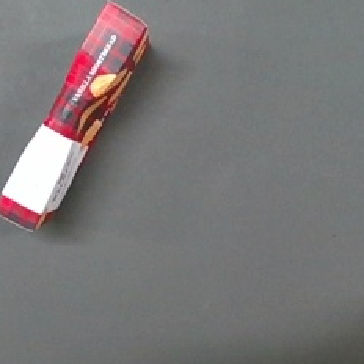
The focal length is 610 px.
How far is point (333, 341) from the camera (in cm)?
67.4
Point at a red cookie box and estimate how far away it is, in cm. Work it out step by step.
Location: (74, 115)
Edge pixels: (15, 223), (132, 14)
Span in the image = √((132 - 15)² + (223 - 14)²) = 240 px
Physical span ≈ 21.0 cm
Depth = focal length · physical span / span in the image = 610 · 21.0 / 240 = 53.4 cm
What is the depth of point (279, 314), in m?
0.669
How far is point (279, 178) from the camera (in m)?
0.643
